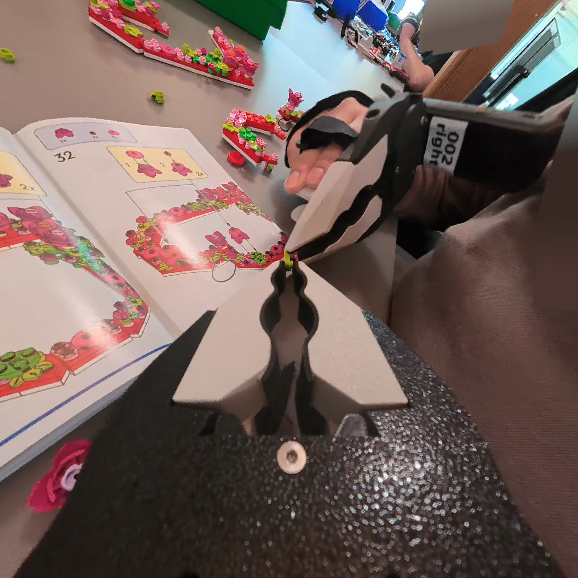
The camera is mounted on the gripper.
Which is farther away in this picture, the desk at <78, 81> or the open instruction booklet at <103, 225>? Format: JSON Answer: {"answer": "desk"}
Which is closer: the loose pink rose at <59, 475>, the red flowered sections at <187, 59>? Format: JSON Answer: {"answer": "loose pink rose"}
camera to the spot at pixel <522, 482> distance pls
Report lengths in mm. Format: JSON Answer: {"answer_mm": 123}
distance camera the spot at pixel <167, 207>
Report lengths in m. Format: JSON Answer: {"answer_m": 0.17}
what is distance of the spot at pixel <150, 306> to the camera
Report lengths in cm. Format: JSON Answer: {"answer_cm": 14}
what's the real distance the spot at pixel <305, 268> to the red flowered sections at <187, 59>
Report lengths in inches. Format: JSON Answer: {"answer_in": 12}
